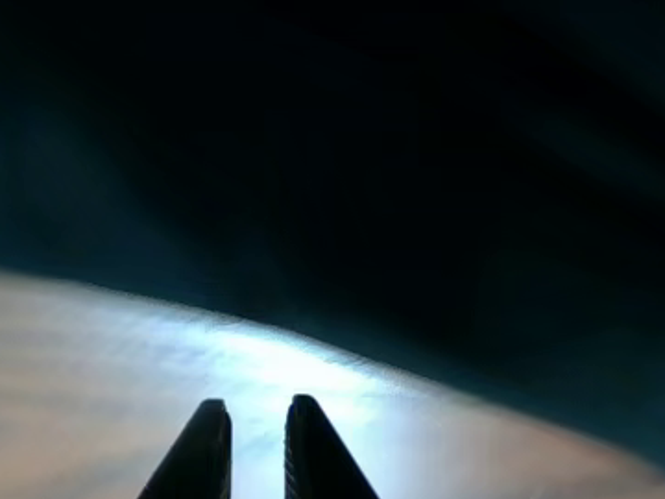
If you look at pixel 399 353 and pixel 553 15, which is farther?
pixel 399 353

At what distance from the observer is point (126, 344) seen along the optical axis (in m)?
0.128

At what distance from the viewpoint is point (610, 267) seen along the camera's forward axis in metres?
0.119

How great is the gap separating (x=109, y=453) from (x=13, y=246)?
6.2 cm

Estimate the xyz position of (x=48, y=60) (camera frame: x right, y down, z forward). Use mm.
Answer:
(-48, -32, 96)

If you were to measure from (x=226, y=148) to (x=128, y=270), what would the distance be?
0.034 meters

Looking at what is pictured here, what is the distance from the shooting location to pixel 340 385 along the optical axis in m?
0.134

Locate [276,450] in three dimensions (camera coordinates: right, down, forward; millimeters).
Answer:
(-14, 48, 146)

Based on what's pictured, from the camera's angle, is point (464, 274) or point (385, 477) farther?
point (385, 477)

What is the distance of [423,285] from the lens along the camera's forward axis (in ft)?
0.396

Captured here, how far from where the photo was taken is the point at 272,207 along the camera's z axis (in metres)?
0.111

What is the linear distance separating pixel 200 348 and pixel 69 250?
0.114 feet

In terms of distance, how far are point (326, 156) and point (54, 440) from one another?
0.333ft

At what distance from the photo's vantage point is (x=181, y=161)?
0.106m

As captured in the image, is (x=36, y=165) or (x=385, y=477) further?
(x=385, y=477)

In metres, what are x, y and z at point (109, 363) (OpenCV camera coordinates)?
(-0.050, 0.026, 0.131)

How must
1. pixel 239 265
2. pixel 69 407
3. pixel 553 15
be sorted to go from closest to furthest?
pixel 553 15 < pixel 239 265 < pixel 69 407

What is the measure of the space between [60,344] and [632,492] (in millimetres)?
139

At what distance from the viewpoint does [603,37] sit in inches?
3.78

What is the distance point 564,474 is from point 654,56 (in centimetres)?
9.8

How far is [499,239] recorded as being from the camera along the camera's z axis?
115 mm

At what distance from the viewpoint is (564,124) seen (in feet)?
0.341

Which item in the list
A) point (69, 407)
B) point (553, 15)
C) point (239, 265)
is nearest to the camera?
point (553, 15)
